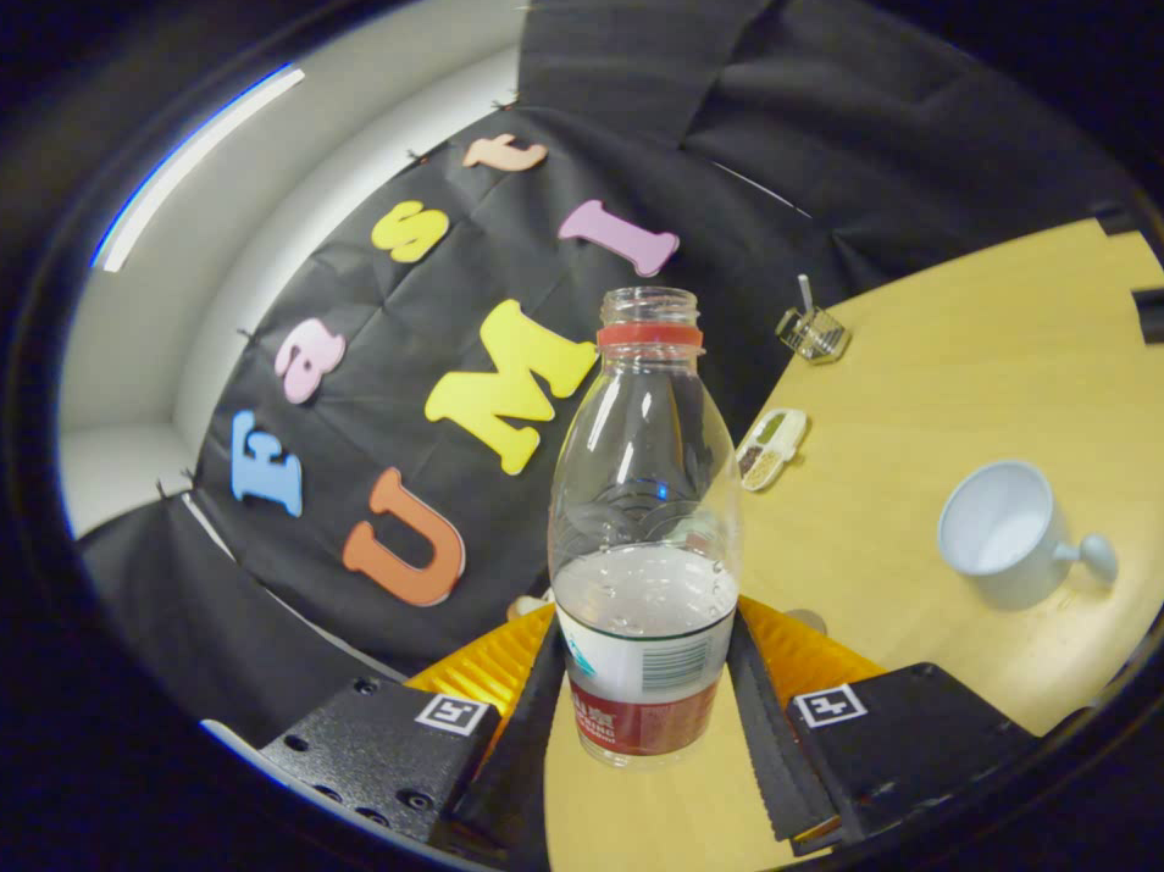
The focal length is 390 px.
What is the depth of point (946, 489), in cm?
28.2
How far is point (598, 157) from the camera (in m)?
0.838
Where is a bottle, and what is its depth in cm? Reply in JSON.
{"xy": [646, 520], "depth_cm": 9.9}
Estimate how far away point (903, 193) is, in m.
0.583
